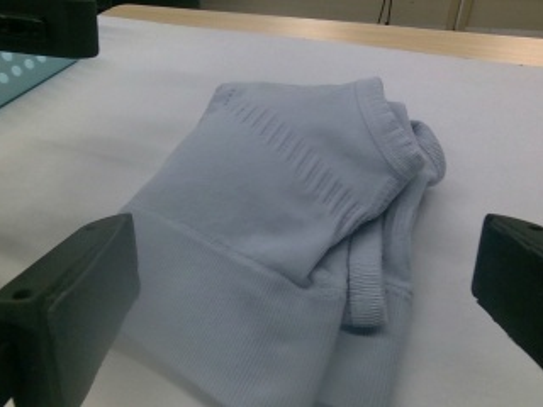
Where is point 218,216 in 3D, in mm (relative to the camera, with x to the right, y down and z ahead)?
(-25, 6, 175)

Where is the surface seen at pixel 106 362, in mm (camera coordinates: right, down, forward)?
(-78, 75, 173)

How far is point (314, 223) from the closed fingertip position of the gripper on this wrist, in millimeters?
54

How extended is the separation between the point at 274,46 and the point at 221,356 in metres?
0.319

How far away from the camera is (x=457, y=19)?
1246mm

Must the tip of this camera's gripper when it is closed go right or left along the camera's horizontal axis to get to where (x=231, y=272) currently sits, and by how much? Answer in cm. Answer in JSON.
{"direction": "left", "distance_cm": 2.6}

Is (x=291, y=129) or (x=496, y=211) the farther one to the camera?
(x=496, y=211)

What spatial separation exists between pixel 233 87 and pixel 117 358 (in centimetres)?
17.3

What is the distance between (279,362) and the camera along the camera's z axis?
0.471 ft

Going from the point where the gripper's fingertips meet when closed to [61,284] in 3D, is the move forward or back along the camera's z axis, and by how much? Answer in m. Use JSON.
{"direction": "back", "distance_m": 0.052}

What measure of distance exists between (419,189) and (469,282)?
51 mm

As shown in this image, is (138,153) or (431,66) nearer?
(138,153)

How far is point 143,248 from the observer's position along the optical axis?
179mm

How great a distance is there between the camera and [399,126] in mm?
174

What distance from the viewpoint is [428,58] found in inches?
12.69

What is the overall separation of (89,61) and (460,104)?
38.3 cm

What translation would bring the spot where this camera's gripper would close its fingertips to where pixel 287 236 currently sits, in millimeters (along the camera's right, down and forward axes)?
(-2, 8, 52)

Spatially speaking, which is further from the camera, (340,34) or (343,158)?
(340,34)

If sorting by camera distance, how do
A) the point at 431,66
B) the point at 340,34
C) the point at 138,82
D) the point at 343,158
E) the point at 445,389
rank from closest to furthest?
the point at 445,389 → the point at 343,158 → the point at 431,66 → the point at 138,82 → the point at 340,34

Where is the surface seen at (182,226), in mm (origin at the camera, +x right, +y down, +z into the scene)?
(-43, 11, 178)

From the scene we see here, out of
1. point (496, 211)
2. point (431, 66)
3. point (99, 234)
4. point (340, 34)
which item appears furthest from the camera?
point (340, 34)

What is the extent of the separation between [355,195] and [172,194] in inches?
3.60

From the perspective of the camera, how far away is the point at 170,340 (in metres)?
0.156

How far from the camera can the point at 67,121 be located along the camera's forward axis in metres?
0.329

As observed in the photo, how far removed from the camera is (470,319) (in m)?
0.166

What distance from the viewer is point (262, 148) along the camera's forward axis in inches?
7.14
